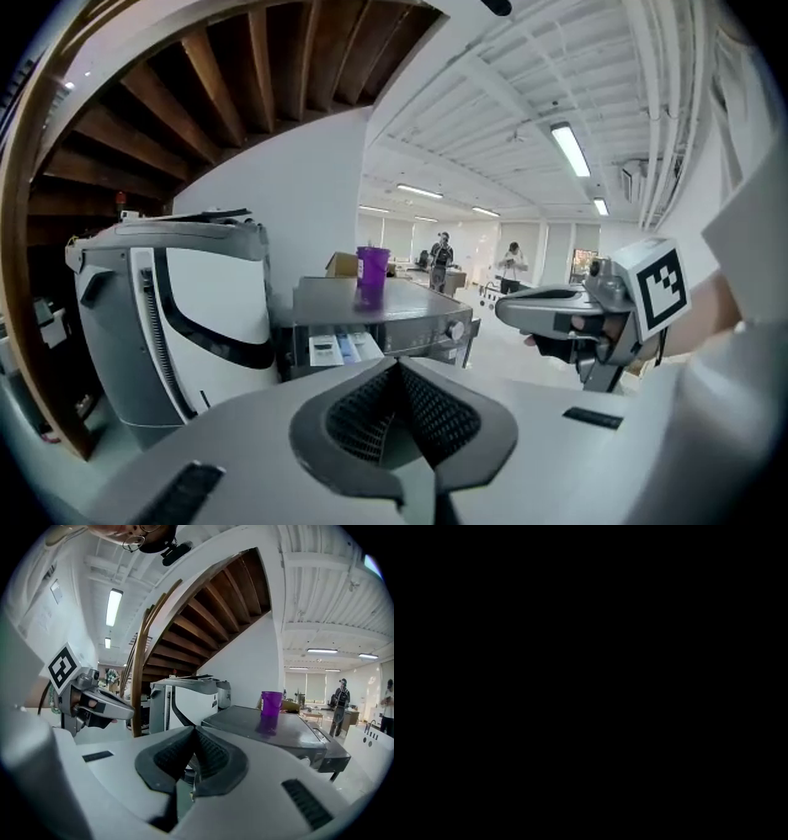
Estimate the distance between the camera and the point at 175,647. I need it in metres. Leave out the unit.
1.52
The wooden staircase @ 215,605 and the purple cup @ 271,704: which is further from the camera?
wooden staircase
what depth is the point at 118,731 at
I need it in metres. Leave out the unit.
1.38
Length of the straight line joining the purple cup @ 271,704 and the wooden staircase @ 215,605 in metres? Leave out the unit.
1.32
The point at 135,635 — depth in metres? Leave out the unit.
2.44
